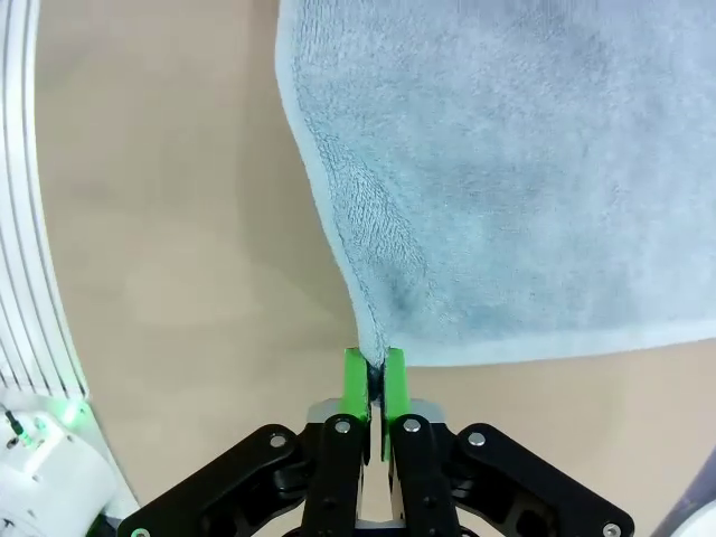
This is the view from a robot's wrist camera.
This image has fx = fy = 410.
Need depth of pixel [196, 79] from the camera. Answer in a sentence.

The distance from the camera to pixel [196, 79] is 15 cm.

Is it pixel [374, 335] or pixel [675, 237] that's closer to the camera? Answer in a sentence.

When pixel [374, 335] and pixel [675, 237] are compared by distance to the camera, the closer is pixel [374, 335].

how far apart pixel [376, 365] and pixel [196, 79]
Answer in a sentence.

The distance separating pixel [376, 365] and pixel [196, 79] is roughly 14 cm.

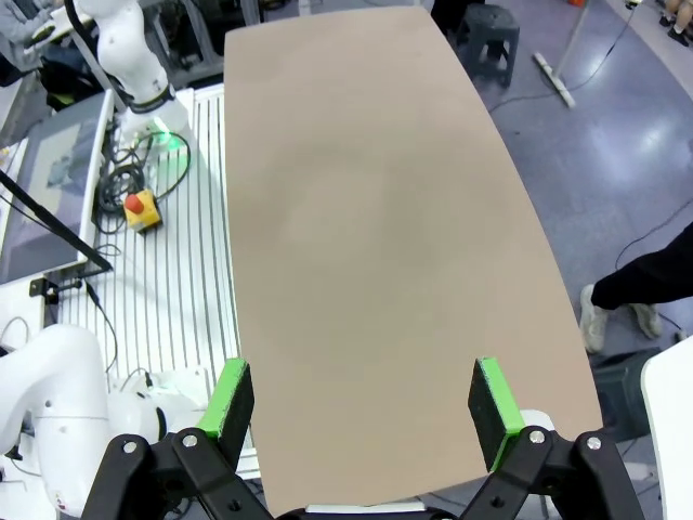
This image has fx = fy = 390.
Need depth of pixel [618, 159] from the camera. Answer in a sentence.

The distance from the camera to pixel [618, 159] is 186 cm.

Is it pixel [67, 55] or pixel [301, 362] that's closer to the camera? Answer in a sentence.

When pixel [67, 55] and pixel [301, 362] are compared by distance to the camera, the closer is pixel [301, 362].

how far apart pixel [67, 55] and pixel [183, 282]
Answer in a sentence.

The distance separating pixel [67, 55] and pixel [183, 282] is roughly 192 cm.

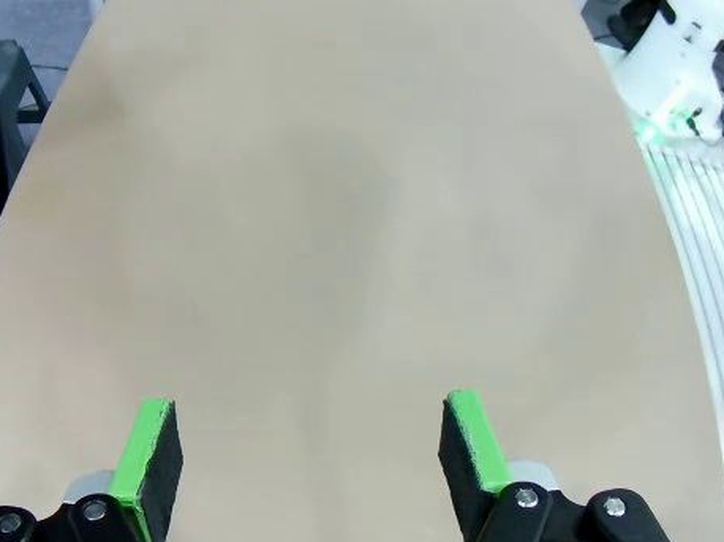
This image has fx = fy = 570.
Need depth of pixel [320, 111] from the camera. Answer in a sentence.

The distance from the camera to pixel [320, 111] is 50 cm.

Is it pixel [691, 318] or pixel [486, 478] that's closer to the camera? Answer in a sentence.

When pixel [691, 318] and pixel [486, 478] are compared by distance to the camera, the closer is pixel [486, 478].

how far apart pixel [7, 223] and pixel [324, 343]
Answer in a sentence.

The distance separating pixel [7, 223] and pixel [324, 343] is roughly 27 cm.

